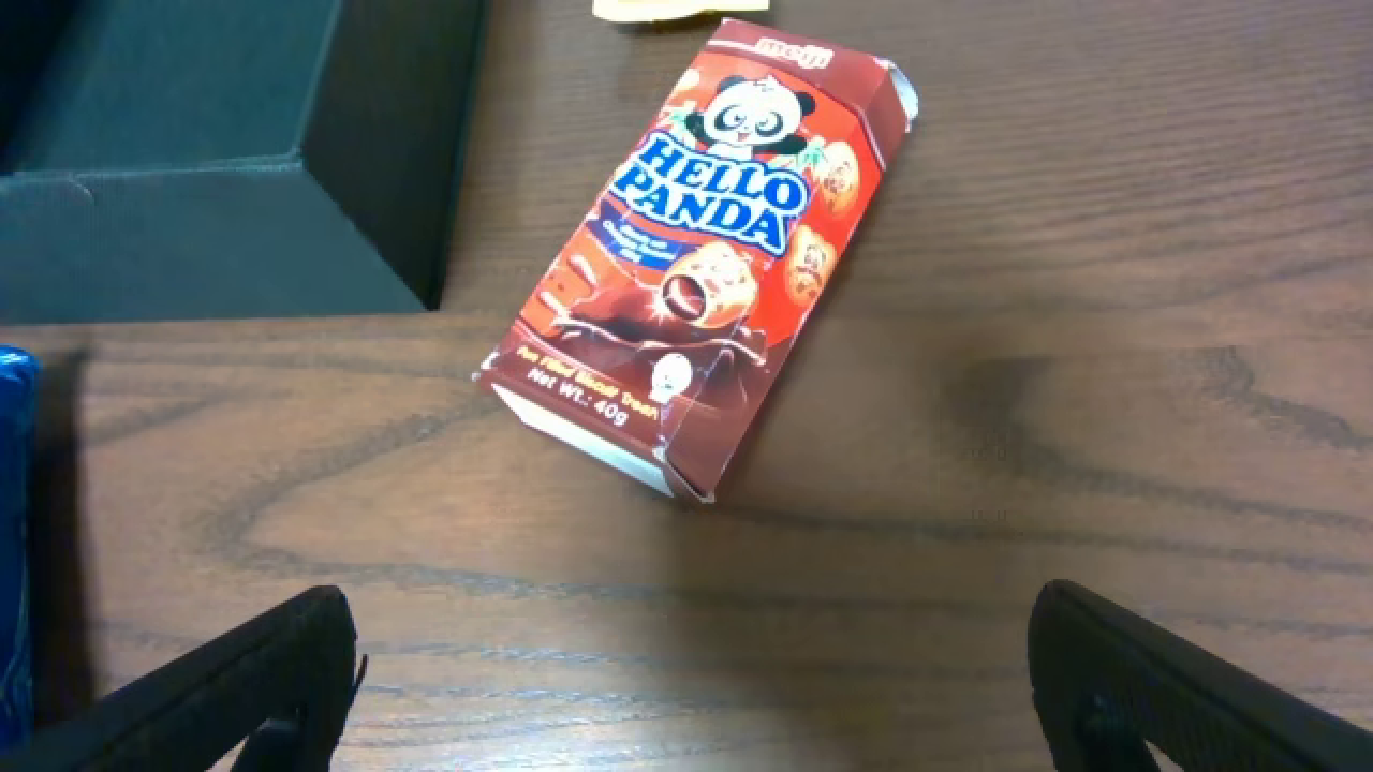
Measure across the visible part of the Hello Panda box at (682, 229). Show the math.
Actual span ≈ 6.9 cm
Edge pixels: (606, 189), (818, 302)
Span in pixels = √((818 − 606)² + (302 − 189)²) = 240 px
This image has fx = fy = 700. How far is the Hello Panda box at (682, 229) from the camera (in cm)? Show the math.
Depth = focal length × actual span / span in pixels = 700 × 6.9 / 240 = 20.1 cm
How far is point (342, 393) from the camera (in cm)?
22.8
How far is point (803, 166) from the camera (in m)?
0.19
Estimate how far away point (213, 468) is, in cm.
22.2
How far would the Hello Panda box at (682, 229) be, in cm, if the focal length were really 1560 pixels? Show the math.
Depth = focal length × actual span / span in pixels = 1560 × 6.9 / 240 = 44.9 cm
